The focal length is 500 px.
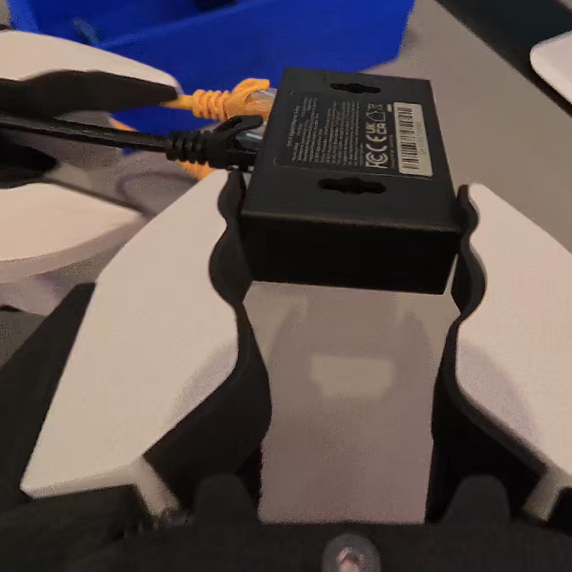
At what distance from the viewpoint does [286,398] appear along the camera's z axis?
0.971 ft

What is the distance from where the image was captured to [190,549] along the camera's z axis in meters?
0.055

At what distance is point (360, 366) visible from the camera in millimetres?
299

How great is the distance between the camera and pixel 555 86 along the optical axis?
38.5 cm

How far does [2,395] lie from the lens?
78mm

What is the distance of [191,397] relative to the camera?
0.074 meters

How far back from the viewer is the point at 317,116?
14.1cm

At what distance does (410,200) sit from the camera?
0.117 meters

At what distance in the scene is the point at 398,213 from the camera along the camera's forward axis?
0.114m
